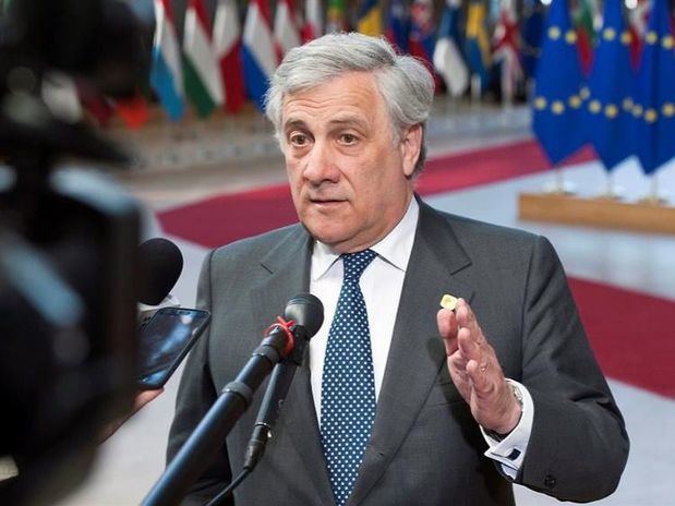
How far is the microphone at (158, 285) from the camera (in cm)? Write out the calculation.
Opposite edges: (151, 238), (148, 319)
True size across the line of sight ≈ 10.4 cm
Size in the image = √((151 - 148)² + (319 - 238)²) = 81 px
Focal length ≈ 1280 px
Depth = focal length · true size / size in the image = 1280 · 10.4 / 81 = 164.3 cm
